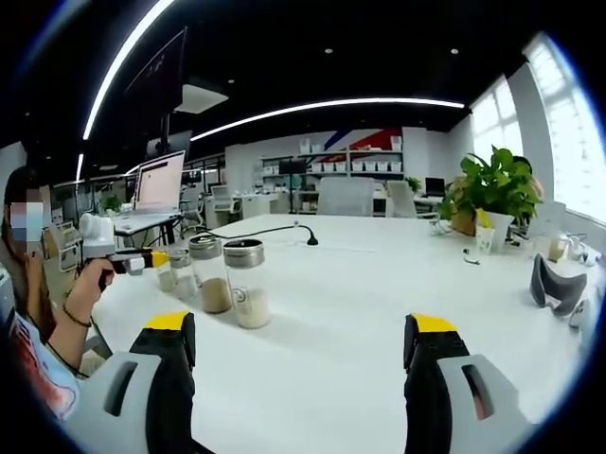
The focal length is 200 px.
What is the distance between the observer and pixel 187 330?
82mm

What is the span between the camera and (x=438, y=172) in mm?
4073

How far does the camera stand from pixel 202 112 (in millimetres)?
3156

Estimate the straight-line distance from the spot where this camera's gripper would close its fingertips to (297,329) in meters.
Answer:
0.163

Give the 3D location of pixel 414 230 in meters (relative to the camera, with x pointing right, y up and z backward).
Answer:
(0.506, -0.021, -0.790)

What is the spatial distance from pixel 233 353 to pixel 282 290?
0.178 meters

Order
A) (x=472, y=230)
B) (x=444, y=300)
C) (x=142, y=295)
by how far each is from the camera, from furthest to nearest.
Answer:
(x=472, y=230)
(x=142, y=295)
(x=444, y=300)

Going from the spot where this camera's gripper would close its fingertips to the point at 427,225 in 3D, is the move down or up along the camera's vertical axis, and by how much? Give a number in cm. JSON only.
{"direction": "up", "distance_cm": 5.6}

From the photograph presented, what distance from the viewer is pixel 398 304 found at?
0.976ft

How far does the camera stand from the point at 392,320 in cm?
25.8

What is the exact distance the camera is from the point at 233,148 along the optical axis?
5.921m

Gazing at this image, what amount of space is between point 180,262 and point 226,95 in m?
3.598

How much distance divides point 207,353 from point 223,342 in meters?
0.030

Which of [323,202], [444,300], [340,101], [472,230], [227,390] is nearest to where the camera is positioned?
[227,390]

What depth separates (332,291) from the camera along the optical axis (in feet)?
1.190

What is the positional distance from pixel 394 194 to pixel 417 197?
3.583 feet

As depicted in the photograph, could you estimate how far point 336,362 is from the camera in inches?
7.60

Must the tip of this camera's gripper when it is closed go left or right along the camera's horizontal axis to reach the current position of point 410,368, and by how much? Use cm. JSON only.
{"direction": "right", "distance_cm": 3.9}

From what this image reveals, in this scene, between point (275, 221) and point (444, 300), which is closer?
point (444, 300)

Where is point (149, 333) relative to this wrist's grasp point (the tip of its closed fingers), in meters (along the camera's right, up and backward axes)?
(-0.085, 0.003, 0.063)

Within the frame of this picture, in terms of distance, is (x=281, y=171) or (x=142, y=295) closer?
(x=142, y=295)

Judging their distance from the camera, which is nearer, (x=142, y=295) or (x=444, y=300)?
(x=444, y=300)

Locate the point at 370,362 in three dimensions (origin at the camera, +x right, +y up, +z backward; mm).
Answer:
(83, -163, -185)

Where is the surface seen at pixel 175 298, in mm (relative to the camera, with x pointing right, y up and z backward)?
(-250, -146, -323)

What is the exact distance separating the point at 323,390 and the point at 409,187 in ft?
6.550

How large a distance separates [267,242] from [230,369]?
20.85 inches

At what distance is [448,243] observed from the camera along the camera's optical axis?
0.580 metres
